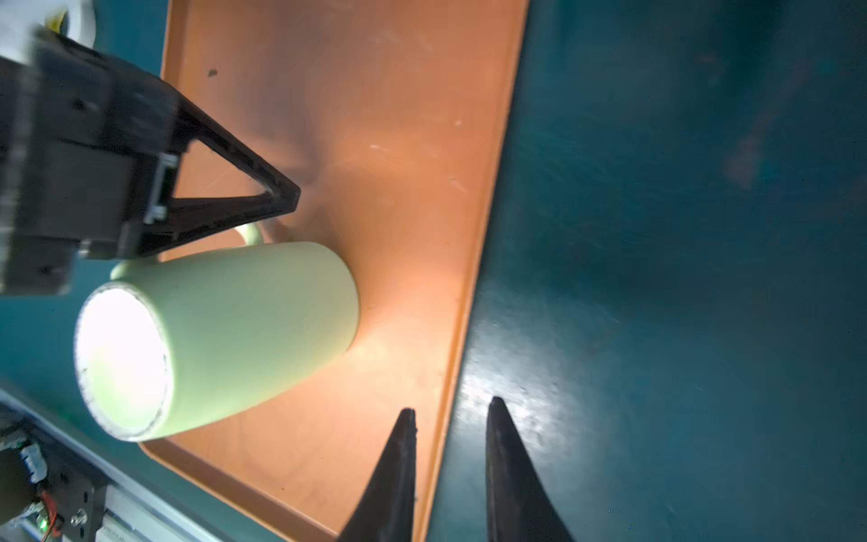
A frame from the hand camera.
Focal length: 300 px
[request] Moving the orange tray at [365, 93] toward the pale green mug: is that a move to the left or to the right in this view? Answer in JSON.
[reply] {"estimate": "left"}
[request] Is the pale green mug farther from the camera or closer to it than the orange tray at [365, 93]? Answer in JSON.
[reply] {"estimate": "closer"}
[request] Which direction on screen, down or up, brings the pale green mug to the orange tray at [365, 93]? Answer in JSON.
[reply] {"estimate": "up"}
